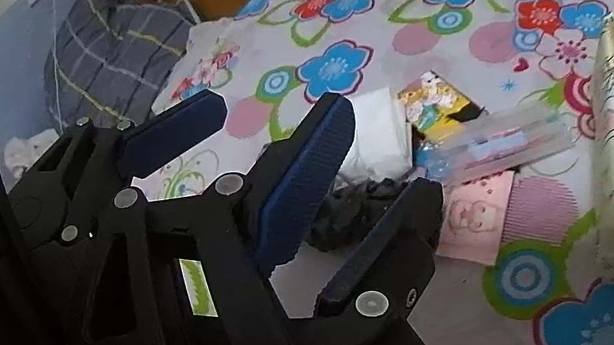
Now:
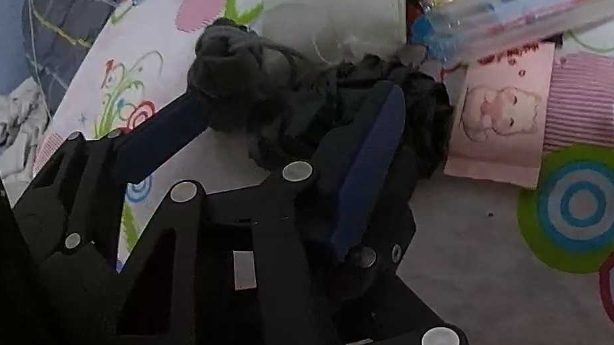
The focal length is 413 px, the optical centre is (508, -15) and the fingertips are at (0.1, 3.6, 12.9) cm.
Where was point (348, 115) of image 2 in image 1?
[374, 217]
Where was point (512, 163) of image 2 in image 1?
[480, 249]
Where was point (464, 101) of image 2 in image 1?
[450, 209]
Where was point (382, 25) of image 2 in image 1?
[395, 155]
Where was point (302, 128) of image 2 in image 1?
[345, 225]
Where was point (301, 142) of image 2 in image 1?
[342, 233]
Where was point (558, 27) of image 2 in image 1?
[516, 161]
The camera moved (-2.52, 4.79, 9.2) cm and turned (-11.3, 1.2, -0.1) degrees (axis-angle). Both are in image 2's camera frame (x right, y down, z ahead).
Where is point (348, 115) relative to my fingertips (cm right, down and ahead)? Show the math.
Match in image 1: (374, 217)
Lens distortion: too large to triangulate
Depth ≈ 15.0 cm
Right of the camera ≈ -6.4 cm
Down from the camera ≈ 5.2 cm
Offset = (right, down, depth) - fingertips = (-6.4, 5.2, 15.0) - (0.1, 3.6, 12.9) = (-6.5, 1.6, 2.1) cm
Would closing now pinch that exact spot? no
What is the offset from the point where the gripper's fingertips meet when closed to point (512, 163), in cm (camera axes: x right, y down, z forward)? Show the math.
Match in image 1: (480, 249)
Lens distortion: too large to triangulate
Depth ≈ 16.1 cm
Right of the camera ≈ 0.2 cm
Down from the camera ≈ 7.4 cm
Offset = (right, down, depth) - fingertips = (0.2, 7.4, 16.1) - (0.1, 3.6, 12.9) = (0.1, 3.8, 3.2) cm
Would closing now pinch that exact spot? no
